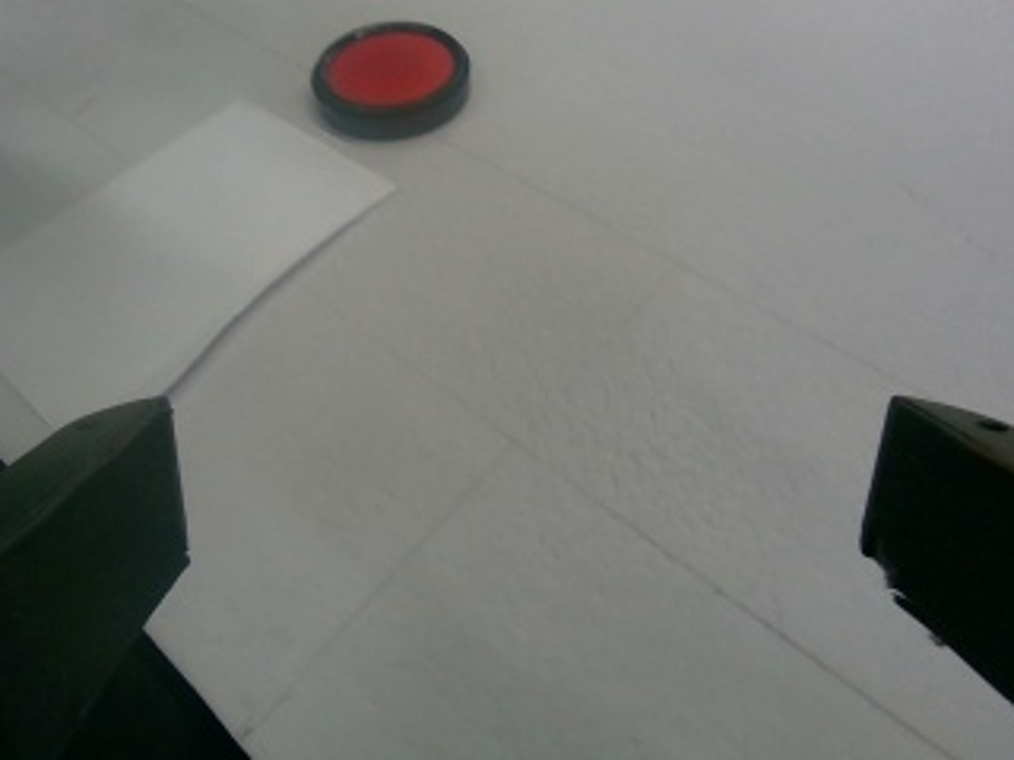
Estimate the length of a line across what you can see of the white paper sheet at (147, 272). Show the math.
True span ≈ 14.7 cm
Edges: (7, 376), (321, 145)
Span in the image = √((321 - 7)² + (376 - 145)²) = 390 px
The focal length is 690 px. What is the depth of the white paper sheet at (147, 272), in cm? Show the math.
Distance = focal length × true span / span in the image = 690 × 14.7 / 390 = 26.0 cm
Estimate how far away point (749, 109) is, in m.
0.28
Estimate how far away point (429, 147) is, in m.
0.28
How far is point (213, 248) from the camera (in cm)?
26.0
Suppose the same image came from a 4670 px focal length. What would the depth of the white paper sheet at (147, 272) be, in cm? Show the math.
Distance = focal length × true span / span in the image = 4670 × 14.7 / 390 = 176.0 cm
